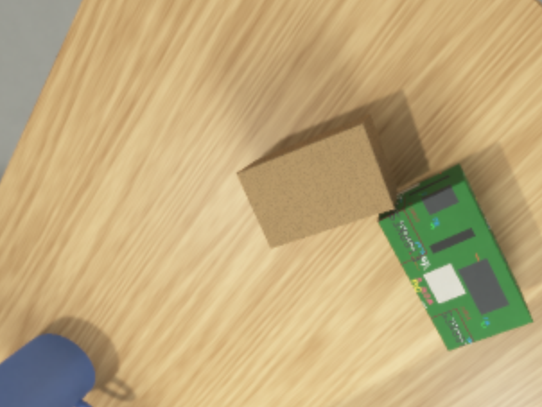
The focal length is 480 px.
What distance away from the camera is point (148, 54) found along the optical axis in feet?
1.37

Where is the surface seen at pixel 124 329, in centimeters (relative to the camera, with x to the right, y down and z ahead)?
(-15.0, 13.3, 51.3)

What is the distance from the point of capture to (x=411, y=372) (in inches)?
16.91

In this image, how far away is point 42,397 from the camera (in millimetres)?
476

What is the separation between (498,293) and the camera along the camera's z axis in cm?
33.1

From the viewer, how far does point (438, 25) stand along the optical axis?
0.34 meters

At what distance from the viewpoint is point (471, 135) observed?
0.36m

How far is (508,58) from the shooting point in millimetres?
337

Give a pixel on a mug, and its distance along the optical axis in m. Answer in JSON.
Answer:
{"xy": [20, 406], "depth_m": 0.456}

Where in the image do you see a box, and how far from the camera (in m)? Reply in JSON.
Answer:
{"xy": [320, 183], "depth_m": 0.349}

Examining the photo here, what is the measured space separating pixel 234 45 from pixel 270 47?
2.9cm

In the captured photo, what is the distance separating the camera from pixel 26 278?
53.0 cm

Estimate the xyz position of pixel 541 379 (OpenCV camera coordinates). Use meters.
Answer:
(0.241, 0.155, 0.394)
